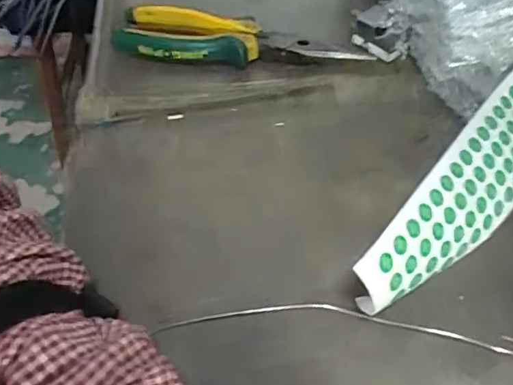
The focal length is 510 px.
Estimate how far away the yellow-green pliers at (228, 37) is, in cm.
40.4
